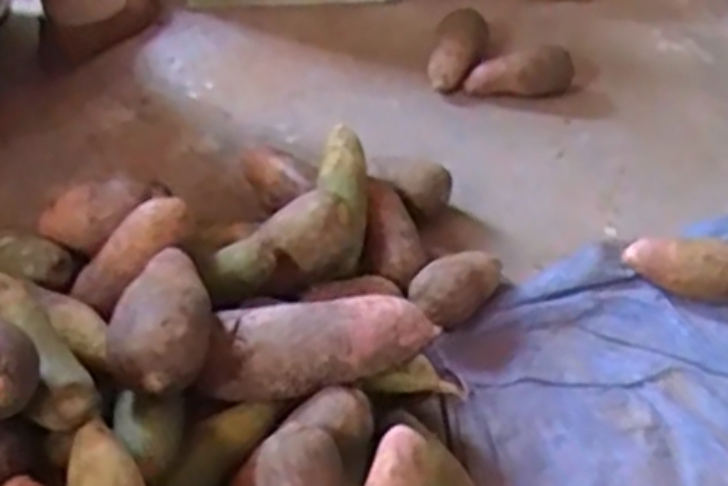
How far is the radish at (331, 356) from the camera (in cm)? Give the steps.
Edges: (206, 359), (434, 339)
Physical size ≈ 20.4 cm
Apparent size = √((434 − 206)² + (359 − 339)²) = 229 px
Focal length ≈ 960 px
Depth = focal length × physical size ÷ apparent size = 960 × 20.4 ÷ 229 = 85.5 cm
